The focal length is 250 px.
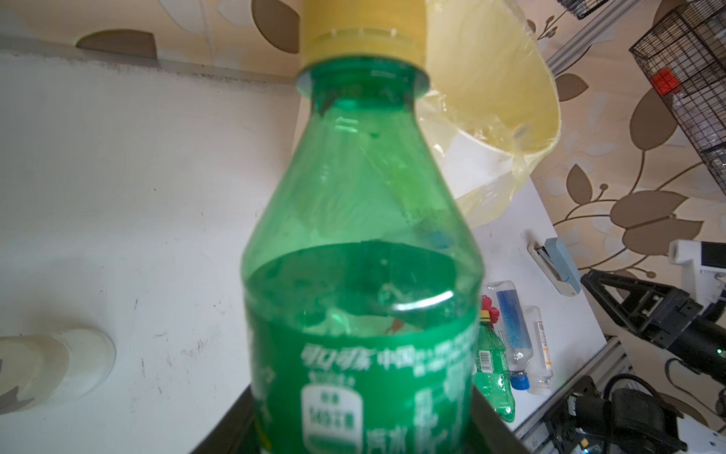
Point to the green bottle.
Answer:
[362, 235]

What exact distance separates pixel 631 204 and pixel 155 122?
3.373 ft

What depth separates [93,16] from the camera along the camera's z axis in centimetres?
35.2

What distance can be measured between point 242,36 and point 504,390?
0.704 meters

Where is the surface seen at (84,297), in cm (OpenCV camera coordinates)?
(-30.9, 7.5, 28.2)

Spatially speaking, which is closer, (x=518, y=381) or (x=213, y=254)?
(x=213, y=254)

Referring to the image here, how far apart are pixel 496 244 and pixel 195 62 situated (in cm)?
70.5

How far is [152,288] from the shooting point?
0.309 metres

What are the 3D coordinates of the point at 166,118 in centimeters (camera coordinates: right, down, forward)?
(-29.6, -15.3, 38.4)

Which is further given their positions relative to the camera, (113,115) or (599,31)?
(599,31)

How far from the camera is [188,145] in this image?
0.384 m

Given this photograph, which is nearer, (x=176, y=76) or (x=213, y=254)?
(x=213, y=254)

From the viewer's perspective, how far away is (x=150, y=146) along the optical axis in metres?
0.362

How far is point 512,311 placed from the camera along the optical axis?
0.471 meters

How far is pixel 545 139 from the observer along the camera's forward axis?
243mm

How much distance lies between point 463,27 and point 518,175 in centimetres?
24.2

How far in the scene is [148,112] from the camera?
376mm

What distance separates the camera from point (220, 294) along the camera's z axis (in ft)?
1.104
